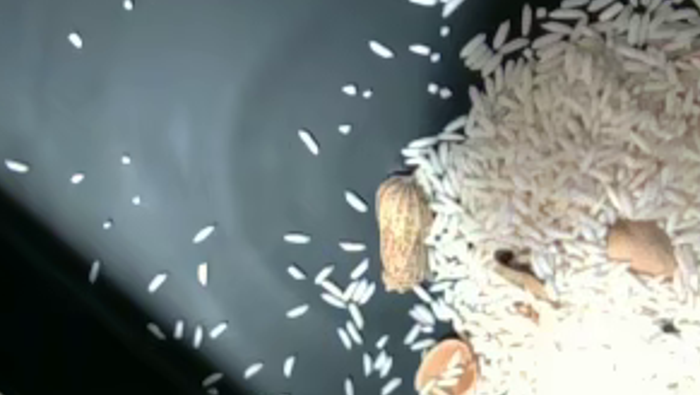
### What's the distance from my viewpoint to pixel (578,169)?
17.8 cm

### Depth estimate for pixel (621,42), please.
17.5 cm

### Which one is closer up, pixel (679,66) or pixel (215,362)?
pixel (679,66)

